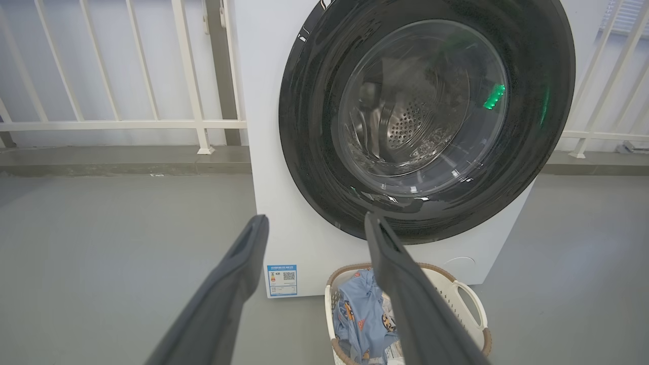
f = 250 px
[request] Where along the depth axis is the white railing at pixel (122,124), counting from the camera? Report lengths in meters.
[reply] About 1.095 m
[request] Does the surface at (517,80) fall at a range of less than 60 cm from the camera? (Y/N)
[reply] Y
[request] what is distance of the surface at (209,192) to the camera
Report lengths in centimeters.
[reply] About 101.9 cm
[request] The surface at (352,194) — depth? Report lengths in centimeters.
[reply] About 46.2 cm
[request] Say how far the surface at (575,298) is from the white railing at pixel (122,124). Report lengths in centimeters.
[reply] About 173.9 cm
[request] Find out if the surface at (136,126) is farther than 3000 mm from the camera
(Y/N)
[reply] N
